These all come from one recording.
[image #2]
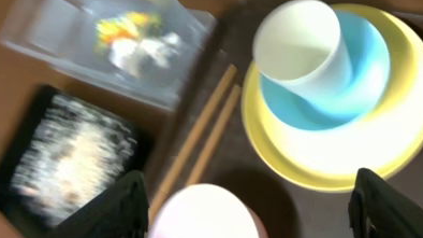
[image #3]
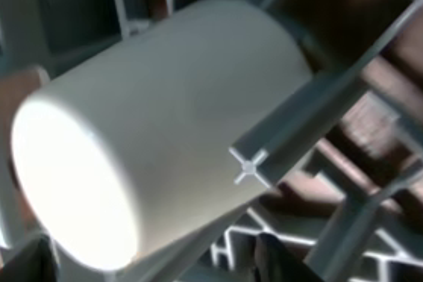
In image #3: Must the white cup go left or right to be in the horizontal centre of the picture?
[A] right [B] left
[A] right

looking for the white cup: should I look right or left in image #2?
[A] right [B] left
[A] right

